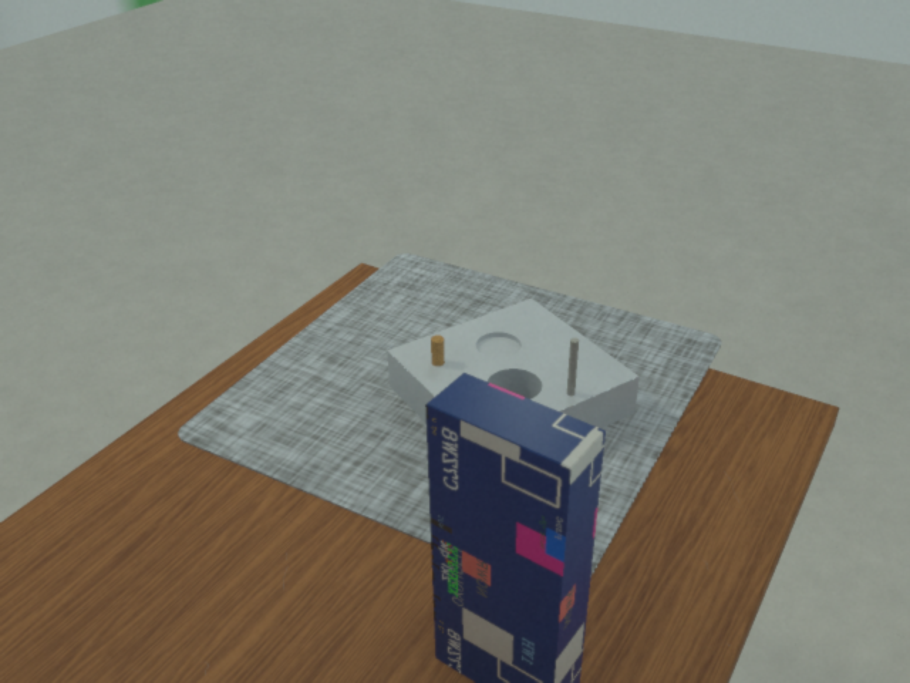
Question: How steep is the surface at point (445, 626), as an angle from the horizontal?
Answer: ~90°

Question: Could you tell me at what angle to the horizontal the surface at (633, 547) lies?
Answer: ~0°

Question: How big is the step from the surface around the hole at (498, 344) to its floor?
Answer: ~0.6 cm

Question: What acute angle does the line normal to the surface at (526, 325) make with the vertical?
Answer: ~0°

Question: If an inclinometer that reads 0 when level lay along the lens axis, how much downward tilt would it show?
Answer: ~34°

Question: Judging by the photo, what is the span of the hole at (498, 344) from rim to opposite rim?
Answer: ~4.8 cm

